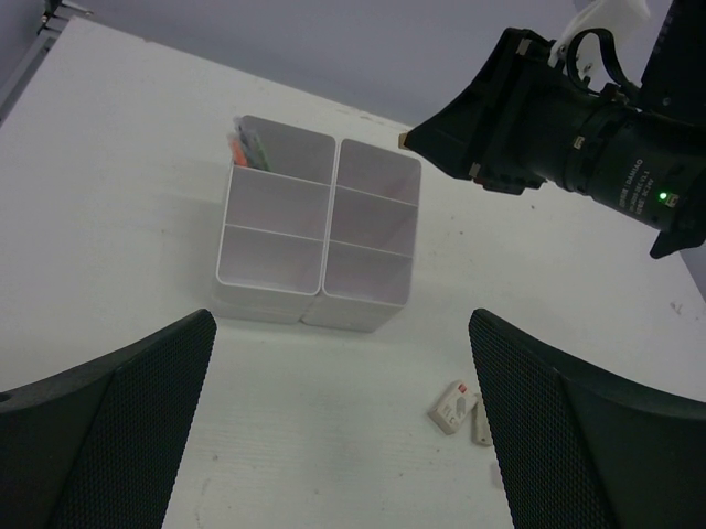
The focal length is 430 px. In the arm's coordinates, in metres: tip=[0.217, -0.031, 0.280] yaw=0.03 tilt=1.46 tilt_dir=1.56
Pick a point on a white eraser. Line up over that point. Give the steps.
White eraser: pixel (457, 401)
Going straight down, the gripper lands at: (228, 473)
Error right in the image: about 0.226 m
Error up in the image: about 0.080 m
Image right, in the arm's axes = (cos(yaw), sin(yaw)) = (cos(0.03), sin(0.03)) = (1.000, 0.030)
Image up, in the arm's axes = (-sin(yaw), cos(yaw)) = (-0.030, 1.000)
Move = error right * image right + error up * image up = 0.226 * (1.000, 0.030) + 0.080 * (-0.030, 1.000) = (0.224, 0.087) m
Goal = tip + move = (0.217, -0.031) + (0.224, 0.087) = (0.441, 0.056) m
Length of the move = sqrt(0.224^2 + 0.087^2) = 0.240 m
Lined up before the move (within 0.02 m)? 0.240 >= 0.02, so no
